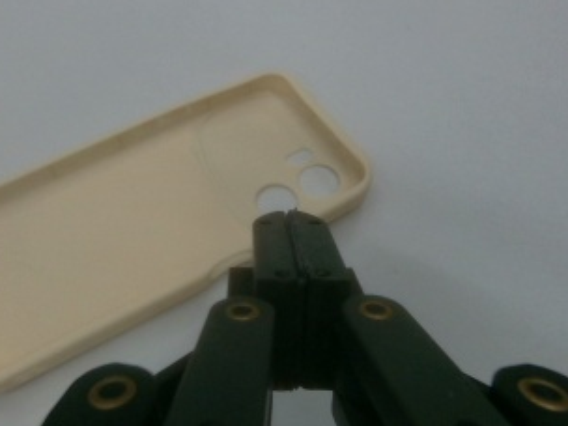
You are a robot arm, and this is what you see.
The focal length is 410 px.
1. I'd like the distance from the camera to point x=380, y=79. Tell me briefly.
The depth is 213 mm.
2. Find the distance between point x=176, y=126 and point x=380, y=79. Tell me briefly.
It comes to 106 mm.
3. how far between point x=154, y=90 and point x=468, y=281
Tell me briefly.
~167 mm
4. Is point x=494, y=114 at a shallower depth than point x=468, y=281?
Nope
